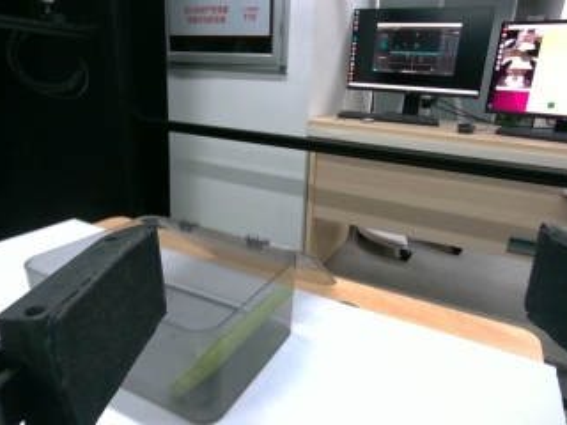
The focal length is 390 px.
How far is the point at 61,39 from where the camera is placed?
1.468 m

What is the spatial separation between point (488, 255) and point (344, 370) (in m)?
2.040

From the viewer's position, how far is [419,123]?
61.25 inches

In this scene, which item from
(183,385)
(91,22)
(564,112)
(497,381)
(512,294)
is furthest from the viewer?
(512,294)

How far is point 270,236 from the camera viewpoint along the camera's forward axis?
1.775 meters

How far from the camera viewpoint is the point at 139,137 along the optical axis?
165.0 cm

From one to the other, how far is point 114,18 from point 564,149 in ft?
5.352

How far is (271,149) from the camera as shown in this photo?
65.12 inches

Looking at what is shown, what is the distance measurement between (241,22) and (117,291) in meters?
1.645

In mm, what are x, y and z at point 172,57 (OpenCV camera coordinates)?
(-482, -680, 1716)

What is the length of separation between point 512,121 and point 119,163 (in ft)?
5.533

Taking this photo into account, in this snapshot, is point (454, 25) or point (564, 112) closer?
point (564, 112)

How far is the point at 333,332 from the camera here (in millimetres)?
452

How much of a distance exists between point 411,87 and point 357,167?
0.494m

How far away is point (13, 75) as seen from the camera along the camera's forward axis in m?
1.369

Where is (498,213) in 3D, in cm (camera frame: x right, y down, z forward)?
(76.7, 0.3, 131.6)

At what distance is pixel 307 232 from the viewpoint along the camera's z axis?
1.693 m

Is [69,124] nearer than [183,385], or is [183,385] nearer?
[183,385]

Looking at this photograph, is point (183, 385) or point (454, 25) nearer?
point (183, 385)

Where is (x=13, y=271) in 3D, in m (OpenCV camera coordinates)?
(-0.381, 0.084, 0.568)

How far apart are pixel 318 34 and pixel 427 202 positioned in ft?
2.515

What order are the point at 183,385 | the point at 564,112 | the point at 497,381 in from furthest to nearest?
the point at 564,112 → the point at 497,381 → the point at 183,385

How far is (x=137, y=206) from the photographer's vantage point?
68.38 inches
